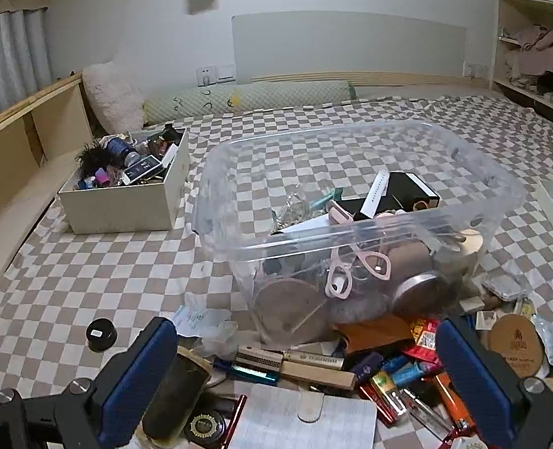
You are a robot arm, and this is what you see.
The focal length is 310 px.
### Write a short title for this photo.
Sorting clutter on a checkered surface

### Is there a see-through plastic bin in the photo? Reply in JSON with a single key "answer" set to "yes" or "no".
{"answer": "yes"}

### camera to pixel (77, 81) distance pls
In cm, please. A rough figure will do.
It's about 83cm away.

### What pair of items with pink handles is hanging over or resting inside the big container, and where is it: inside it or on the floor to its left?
pink-handled scissors, inside the container

